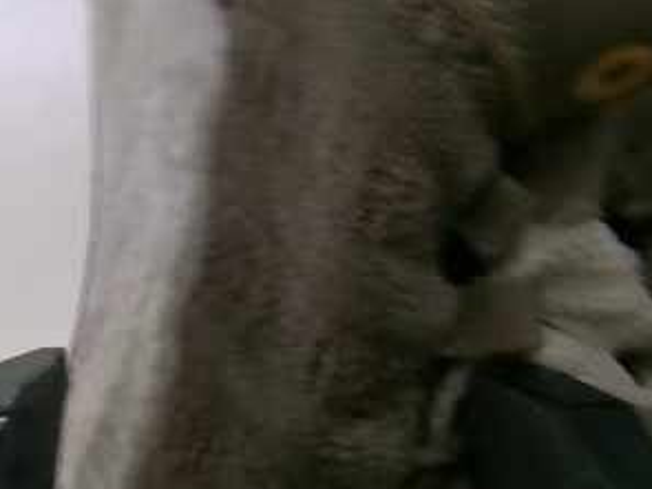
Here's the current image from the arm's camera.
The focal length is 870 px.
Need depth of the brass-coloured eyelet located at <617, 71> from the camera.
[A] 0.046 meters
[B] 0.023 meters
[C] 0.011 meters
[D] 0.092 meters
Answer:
D
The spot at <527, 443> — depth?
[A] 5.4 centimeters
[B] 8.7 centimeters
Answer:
B
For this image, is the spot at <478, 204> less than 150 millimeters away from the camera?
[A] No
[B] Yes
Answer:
B
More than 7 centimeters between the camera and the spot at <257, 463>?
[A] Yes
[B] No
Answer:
A
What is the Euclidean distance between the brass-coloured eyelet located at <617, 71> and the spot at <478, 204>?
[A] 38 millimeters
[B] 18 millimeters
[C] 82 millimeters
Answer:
B
